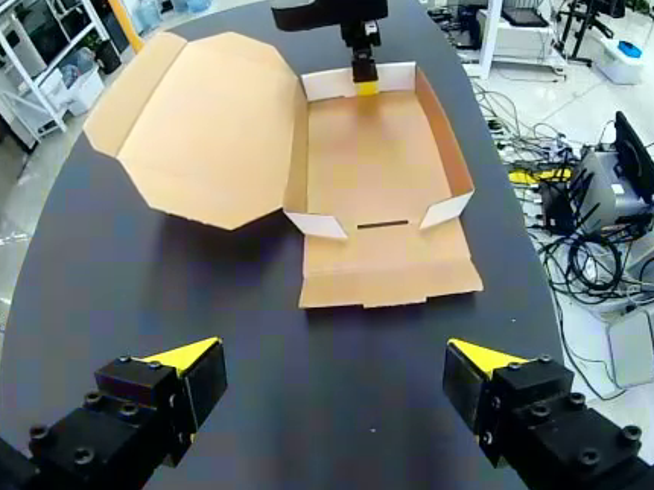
Do you think the surface at 505,76 or the surface at 181,233 is closer to the camera?

the surface at 181,233

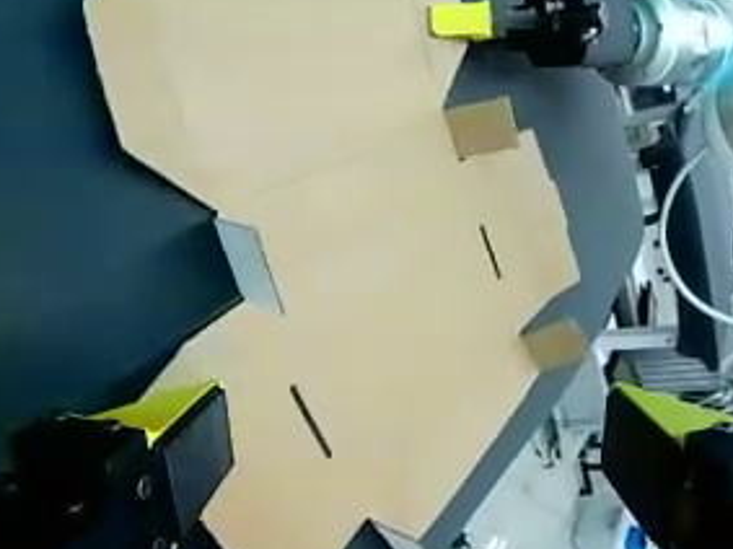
Do you think the surface at 648,451 or the box at 325,185 is closer to the camera?

the surface at 648,451

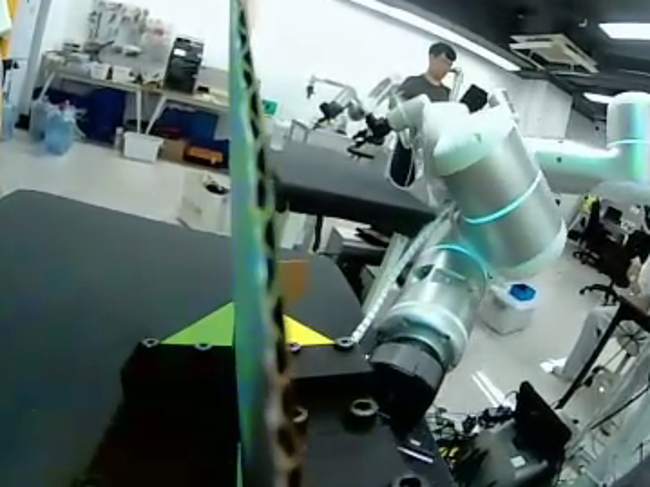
Do you think the surface at 556,24 or the surface at 544,118 is closer to the camera?

the surface at 556,24

